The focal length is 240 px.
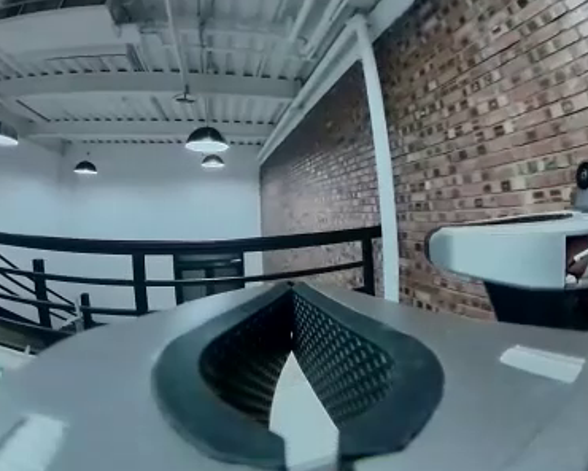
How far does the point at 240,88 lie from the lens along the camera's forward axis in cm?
284.5

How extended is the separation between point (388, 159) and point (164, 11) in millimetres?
2402

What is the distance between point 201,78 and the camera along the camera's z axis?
2.657m

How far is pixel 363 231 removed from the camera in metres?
1.637

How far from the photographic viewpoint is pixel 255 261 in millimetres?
7335

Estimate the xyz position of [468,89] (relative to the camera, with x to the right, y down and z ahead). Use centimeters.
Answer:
(88.1, -66.3, 88.5)

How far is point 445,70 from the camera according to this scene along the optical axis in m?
0.962

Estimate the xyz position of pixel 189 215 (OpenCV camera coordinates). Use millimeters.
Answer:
(-2762, -442, 6131)

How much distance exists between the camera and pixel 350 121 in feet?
6.474

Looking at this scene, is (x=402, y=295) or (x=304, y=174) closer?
(x=402, y=295)

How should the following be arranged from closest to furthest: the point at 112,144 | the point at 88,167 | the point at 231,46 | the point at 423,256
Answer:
the point at 423,256, the point at 231,46, the point at 88,167, the point at 112,144

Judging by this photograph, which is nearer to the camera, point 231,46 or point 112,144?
point 231,46

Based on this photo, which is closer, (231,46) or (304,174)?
(231,46)

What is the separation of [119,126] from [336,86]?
4673 millimetres

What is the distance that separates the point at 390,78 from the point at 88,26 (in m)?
2.557

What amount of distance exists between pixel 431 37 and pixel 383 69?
0.491 m

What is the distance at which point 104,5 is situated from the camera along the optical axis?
0.977 m

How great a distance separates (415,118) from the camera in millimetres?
1266

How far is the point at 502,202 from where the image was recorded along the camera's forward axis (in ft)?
2.873

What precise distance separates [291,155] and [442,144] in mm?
2899

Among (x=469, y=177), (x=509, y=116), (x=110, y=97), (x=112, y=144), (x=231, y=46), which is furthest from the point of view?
(x=112, y=144)

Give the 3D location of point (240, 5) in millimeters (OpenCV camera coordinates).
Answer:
(-507, -2065, 1520)

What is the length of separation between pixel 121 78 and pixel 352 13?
3.000 meters
